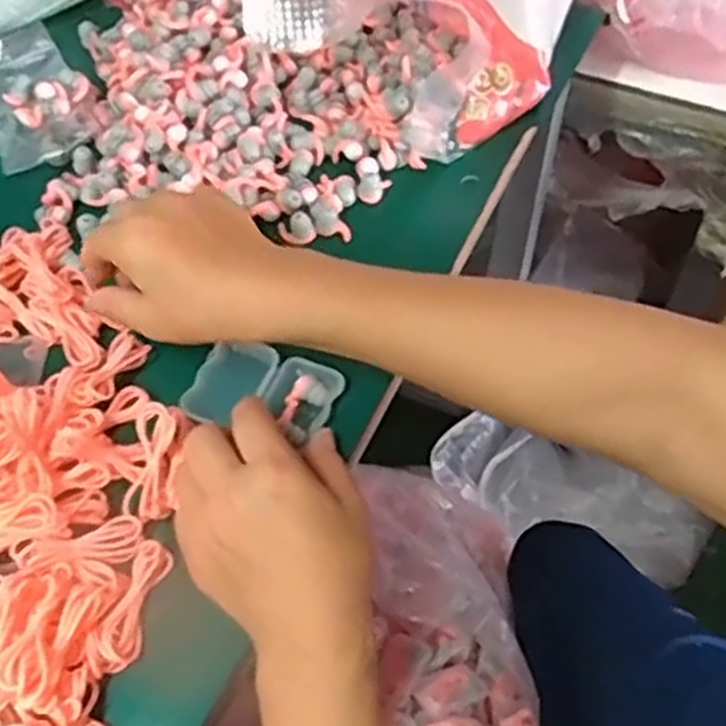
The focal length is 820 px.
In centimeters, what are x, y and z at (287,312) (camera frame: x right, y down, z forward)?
(-3.6, -2.4, 39.7)

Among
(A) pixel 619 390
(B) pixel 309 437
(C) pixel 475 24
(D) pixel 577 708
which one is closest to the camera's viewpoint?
(A) pixel 619 390

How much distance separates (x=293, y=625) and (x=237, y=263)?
172mm

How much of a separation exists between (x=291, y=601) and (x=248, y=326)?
0.135m

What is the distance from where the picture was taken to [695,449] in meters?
0.333

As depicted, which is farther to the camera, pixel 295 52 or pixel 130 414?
pixel 295 52

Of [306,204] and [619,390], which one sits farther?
[306,204]

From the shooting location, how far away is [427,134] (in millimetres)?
525

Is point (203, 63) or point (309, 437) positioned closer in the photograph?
point (309, 437)

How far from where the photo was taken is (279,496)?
0.360 metres

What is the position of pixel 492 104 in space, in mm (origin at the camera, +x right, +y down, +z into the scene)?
(86, -170, 547)

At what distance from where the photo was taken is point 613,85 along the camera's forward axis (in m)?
0.725

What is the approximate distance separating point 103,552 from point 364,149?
304mm

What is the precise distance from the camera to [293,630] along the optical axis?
344 mm

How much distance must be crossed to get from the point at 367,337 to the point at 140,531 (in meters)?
0.145

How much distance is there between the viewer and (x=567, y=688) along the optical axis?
1.927ft

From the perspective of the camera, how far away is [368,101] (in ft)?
1.830

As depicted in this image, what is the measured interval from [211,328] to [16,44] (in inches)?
13.44

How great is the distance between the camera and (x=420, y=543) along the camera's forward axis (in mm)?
607

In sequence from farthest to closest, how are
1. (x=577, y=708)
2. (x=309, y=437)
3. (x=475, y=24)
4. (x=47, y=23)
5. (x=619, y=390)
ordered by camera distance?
1. (x=47, y=23)
2. (x=577, y=708)
3. (x=475, y=24)
4. (x=309, y=437)
5. (x=619, y=390)

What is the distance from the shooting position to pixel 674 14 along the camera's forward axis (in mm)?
662

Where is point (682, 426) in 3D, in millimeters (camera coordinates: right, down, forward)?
(132, 26, 336)

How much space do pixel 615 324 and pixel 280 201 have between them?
23.8 centimetres
